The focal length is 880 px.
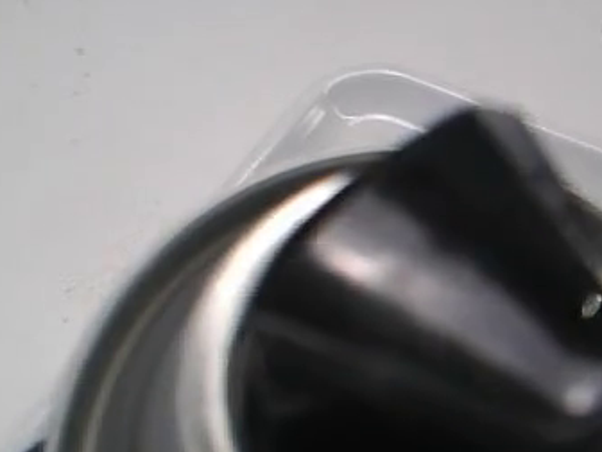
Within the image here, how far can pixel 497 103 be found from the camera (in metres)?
0.319

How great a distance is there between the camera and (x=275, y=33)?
35.3cm

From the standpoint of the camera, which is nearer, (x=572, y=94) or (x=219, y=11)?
(x=572, y=94)

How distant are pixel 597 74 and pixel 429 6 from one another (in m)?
0.075

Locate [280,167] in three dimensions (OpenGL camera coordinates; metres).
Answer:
(-0.007, 0.020, -0.302)

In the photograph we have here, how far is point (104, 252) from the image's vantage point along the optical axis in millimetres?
296

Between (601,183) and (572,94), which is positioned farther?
(572,94)

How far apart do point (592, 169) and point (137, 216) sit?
15.5cm

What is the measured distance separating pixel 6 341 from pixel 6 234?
42 mm

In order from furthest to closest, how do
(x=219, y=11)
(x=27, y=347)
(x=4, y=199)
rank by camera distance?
(x=219, y=11) → (x=4, y=199) → (x=27, y=347)

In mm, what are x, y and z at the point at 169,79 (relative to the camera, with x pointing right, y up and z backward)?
(-50, 55, -342)

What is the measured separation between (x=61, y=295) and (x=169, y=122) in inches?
3.03

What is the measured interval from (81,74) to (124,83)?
1.8 centimetres

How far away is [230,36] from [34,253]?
0.383ft

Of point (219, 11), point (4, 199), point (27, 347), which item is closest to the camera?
point (27, 347)

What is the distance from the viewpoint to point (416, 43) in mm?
343

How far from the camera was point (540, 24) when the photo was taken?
1.128 feet

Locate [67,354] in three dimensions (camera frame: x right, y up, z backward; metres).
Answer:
(-0.070, -0.039, -0.274)

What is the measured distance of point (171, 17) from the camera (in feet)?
1.195

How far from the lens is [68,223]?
30.5 centimetres

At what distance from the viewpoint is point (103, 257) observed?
295mm

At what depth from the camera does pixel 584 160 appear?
293mm
